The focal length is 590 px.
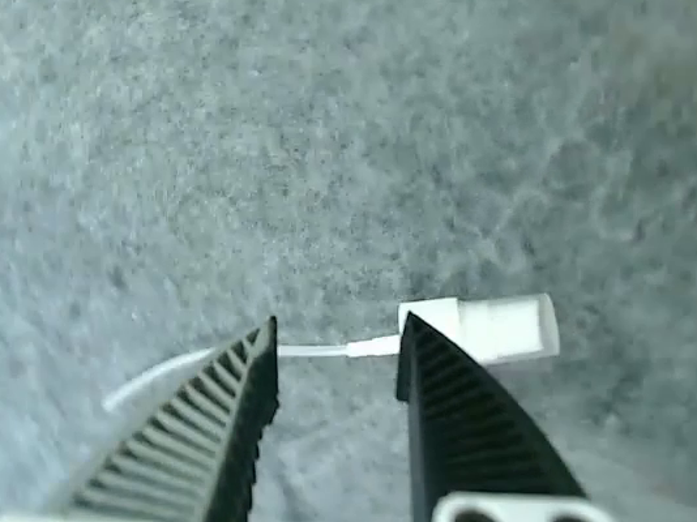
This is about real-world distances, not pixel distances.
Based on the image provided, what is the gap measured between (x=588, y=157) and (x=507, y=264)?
0.131 feet

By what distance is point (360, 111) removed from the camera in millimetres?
191

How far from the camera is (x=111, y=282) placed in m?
0.21

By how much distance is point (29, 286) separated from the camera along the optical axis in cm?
21.8

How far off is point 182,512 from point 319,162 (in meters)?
0.13

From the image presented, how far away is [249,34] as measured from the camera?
19.6 cm

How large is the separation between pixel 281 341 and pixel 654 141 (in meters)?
0.13

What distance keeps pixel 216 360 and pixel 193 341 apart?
98 millimetres

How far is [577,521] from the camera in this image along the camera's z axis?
0.07 m

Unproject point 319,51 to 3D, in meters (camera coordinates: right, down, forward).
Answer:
(-0.010, -0.069, 0.192)

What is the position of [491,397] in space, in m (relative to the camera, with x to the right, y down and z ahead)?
(0.025, 0.024, 0.103)

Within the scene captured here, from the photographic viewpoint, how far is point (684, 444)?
7.03 inches

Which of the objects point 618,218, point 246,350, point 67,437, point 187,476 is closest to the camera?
point 187,476

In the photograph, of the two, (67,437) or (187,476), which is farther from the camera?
(67,437)

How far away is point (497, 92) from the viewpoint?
0.18m

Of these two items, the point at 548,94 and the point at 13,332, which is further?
the point at 13,332

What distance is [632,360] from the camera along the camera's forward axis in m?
0.18

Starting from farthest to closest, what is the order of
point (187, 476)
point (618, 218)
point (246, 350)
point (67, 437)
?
point (67, 437) > point (618, 218) > point (246, 350) > point (187, 476)

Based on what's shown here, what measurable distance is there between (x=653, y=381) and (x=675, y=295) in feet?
0.09

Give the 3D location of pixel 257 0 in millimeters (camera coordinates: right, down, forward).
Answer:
(-30, -86, 195)

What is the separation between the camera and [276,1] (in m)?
0.19

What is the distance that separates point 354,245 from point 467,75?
2.54 inches

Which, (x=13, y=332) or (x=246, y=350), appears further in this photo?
(x=13, y=332)
